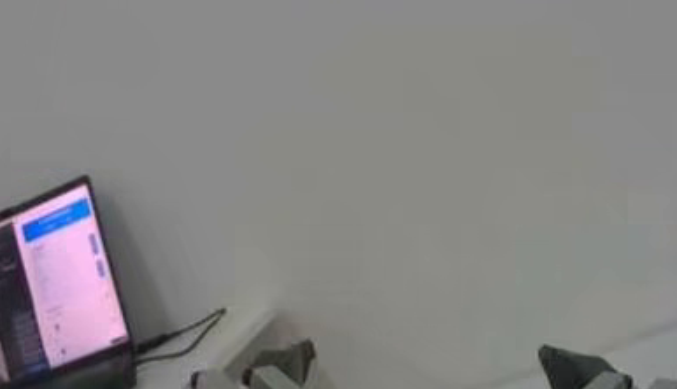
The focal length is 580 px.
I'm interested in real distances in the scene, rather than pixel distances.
Kindly provide the distance between the point at <197, 100> and the point at <155, 90>.
57 millimeters
If I'm looking through this camera, how far away is the point at <544, 318>?
692 millimeters
Measure how far the point at <530, 58> and the point at <651, 30> are from each other.
135 millimeters
